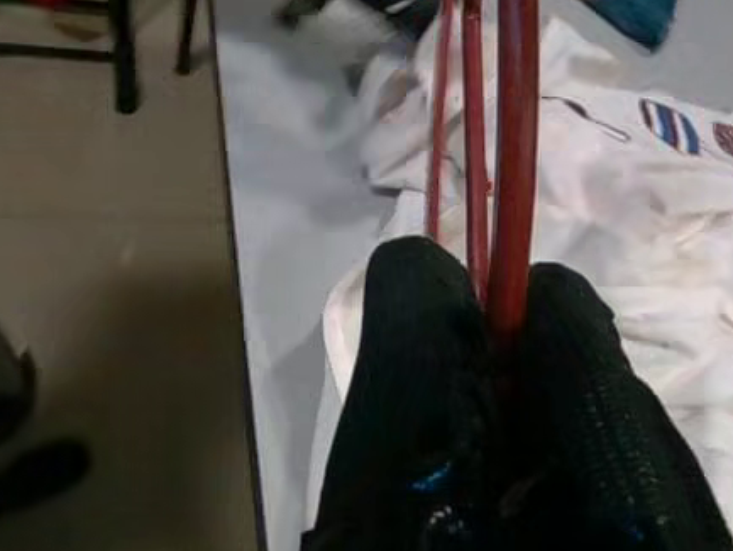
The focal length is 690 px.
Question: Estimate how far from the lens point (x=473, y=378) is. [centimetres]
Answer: about 6.5 centimetres

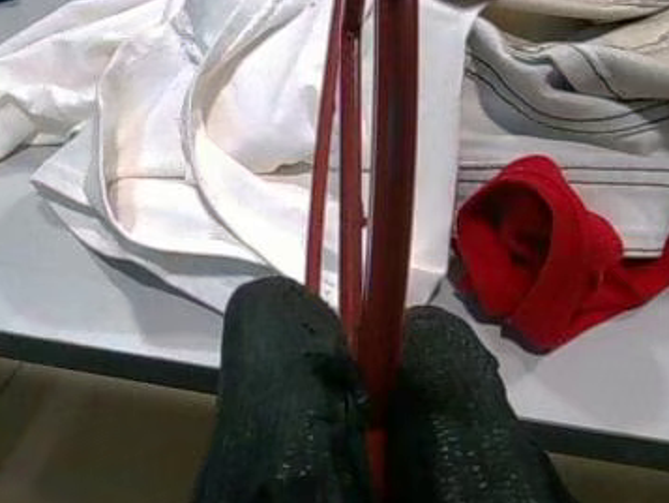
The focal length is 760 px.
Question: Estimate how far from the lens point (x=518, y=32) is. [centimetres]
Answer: about 36.5 centimetres

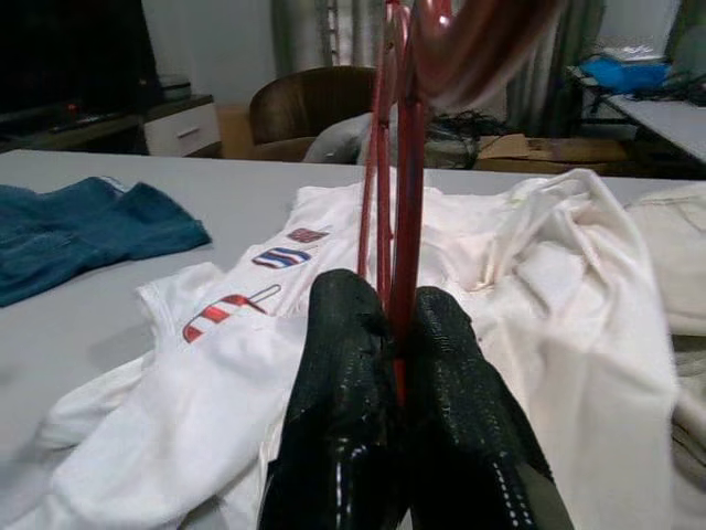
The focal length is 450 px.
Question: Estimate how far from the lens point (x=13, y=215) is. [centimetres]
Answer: about 54.0 centimetres

